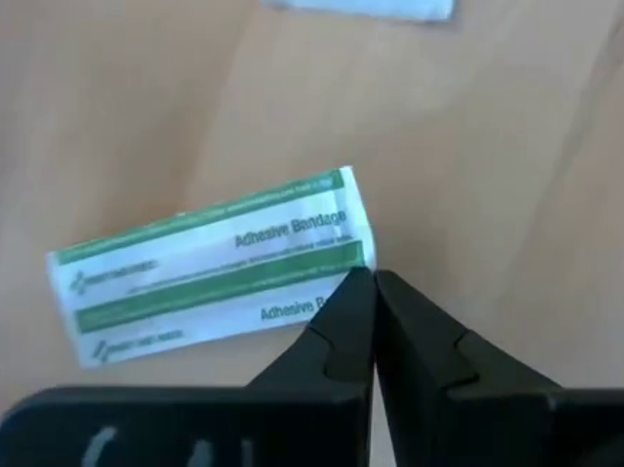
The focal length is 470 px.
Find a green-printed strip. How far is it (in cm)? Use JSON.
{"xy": [314, 265], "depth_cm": 11.4}
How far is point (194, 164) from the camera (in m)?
0.122
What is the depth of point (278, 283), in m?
0.116
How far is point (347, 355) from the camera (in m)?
0.065
